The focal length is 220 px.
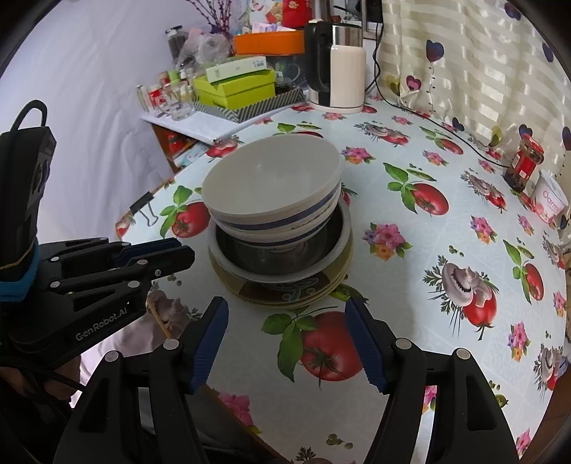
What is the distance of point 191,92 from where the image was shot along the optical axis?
0.59 m

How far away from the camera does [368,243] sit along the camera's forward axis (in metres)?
0.24

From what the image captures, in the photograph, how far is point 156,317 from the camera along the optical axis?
209 mm

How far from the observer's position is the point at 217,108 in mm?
478

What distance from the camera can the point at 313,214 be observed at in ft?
0.46

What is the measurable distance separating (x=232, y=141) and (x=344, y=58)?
312 mm

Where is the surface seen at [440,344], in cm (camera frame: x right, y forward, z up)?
(15.8, 16.3, -10.4)

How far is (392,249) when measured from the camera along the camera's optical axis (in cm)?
23.2

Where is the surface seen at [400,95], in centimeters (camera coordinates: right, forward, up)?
(34.1, 47.2, 43.4)

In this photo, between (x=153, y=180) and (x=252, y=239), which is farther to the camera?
(x=153, y=180)

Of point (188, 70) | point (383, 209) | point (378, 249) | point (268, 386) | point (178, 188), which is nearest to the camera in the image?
point (268, 386)

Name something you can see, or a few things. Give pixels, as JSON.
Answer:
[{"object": "steel-lined bowl", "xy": [321, 257]}]

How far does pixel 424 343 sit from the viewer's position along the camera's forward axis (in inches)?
6.62

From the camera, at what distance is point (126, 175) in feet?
2.80

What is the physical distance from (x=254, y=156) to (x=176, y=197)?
0.21 meters

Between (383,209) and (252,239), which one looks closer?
(252,239)

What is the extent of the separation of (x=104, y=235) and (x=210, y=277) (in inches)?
43.57

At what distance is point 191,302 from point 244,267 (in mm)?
86
